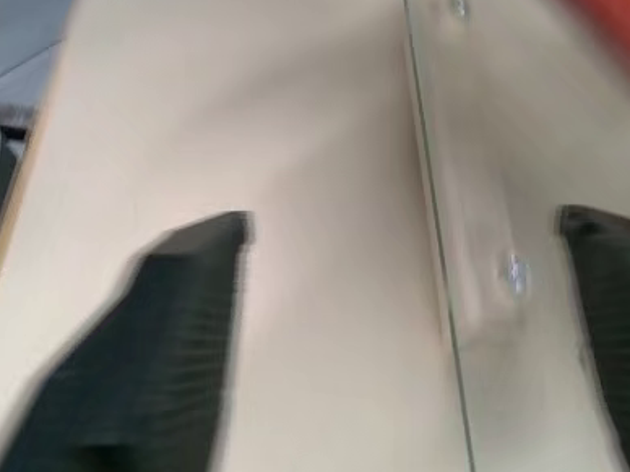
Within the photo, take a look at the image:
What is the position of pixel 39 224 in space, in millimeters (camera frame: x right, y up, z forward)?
(-74, 4, 180)

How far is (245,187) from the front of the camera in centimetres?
21.0

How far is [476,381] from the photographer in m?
0.195

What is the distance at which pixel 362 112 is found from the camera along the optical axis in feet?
0.770

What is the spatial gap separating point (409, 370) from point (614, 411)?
112mm

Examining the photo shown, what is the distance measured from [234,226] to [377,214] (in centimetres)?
12.1

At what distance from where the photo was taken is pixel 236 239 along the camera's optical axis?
98 mm

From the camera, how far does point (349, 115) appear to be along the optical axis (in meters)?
0.233

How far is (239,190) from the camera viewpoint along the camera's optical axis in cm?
20.9

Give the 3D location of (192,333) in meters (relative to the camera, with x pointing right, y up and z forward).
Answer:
(-0.013, -0.011, 0.075)

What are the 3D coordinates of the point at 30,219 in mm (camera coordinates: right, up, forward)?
(-76, 5, 179)

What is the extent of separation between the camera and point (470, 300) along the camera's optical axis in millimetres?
205

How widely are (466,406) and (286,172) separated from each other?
0.306 ft

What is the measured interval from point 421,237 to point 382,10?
4.20 inches

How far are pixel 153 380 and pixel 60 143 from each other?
0.145 meters

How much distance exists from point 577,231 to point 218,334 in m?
0.053

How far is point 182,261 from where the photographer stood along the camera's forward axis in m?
0.079

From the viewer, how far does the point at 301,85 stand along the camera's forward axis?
235 mm
